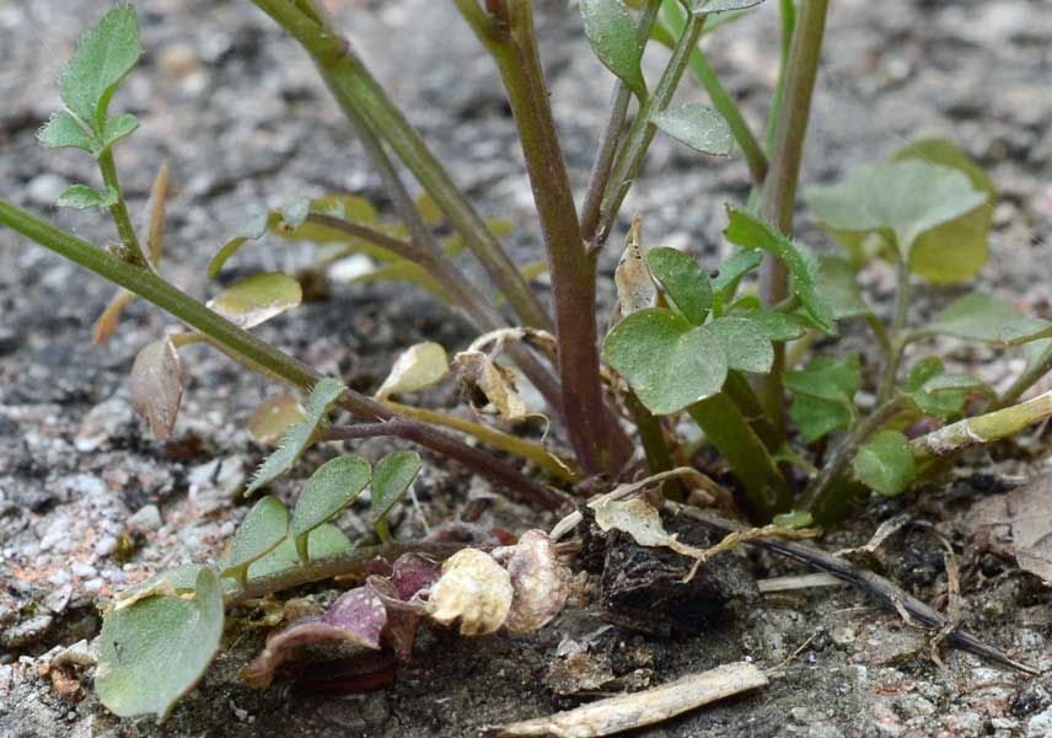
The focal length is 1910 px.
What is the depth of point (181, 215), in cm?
20.0
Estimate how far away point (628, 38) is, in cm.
13.6
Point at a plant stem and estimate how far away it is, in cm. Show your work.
Location: (457, 294)
Opposite edges: (312, 213), (561, 390)
Size in pixels = √((561 - 312)² + (390 - 213)²) = 305 px
Actual size ≈ 2.6 cm
Distance = focal length × actual size / size in pixels = 1910 × 2.6 / 305 = 16.3 cm
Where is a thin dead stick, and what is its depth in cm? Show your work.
Location: (864, 583)
Opposite edges: (669, 502), (1037, 672)
Size in pixels = √((1037 - 669)² + (672 - 502)²) = 405 px
Actual size ≈ 3.1 cm
Distance = focal length × actual size / size in pixels = 1910 × 3.1 / 405 = 14.6 cm
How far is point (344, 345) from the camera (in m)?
0.18
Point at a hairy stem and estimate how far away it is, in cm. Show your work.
Location: (452, 453)
Opposite edges: (329, 428), (563, 499)
Size in pixels = √((563 - 329)² + (499 - 428)²) = 245 px
Actual size ≈ 1.9 cm
Distance = focal length × actual size / size in pixels = 1910 × 1.9 / 245 = 14.8 cm
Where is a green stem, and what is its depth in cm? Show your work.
Location: (645, 126)
Opposite edges: (596, 241), (699, 15)
Size in pixels = √((699 - 596)² + (241 - 15)²) = 248 px
Actual size ≈ 1.8 cm
Distance = focal length × actual size / size in pixels = 1910 × 1.8 / 248 = 13.9 cm
